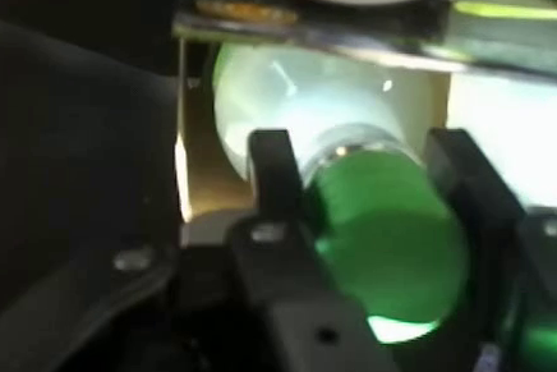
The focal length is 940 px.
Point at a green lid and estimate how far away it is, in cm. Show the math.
Position in the image: (392, 252)
Edge pixels: (340, 159), (438, 322)
Apparent size = sqrt((438 - 340)**2 + (322 - 159)**2) = 190 px
Real size ~ 2.9 cm
Distance from the camera = focal length * real size / apparent size = 940 * 2.9 / 190 = 14.3 cm
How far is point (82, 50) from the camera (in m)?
0.311
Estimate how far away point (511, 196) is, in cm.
14.0
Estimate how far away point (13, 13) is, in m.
0.308
